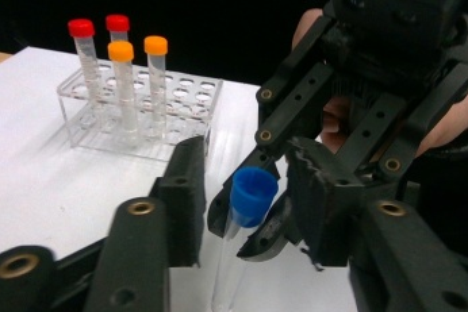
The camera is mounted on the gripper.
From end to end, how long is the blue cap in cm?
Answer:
2.2 cm.
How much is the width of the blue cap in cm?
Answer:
1.5 cm.
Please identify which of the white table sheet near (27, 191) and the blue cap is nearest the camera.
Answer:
The blue cap.
